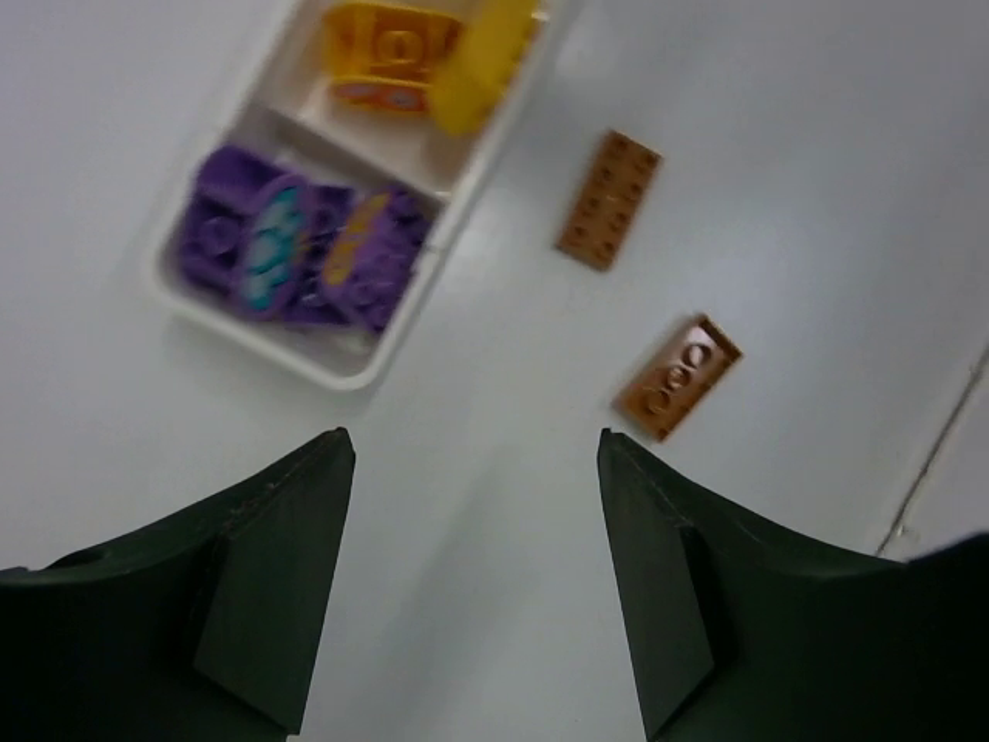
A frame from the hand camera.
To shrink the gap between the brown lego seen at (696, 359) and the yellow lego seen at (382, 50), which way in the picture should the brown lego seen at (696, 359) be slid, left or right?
Left

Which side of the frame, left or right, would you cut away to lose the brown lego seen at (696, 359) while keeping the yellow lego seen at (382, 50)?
Right

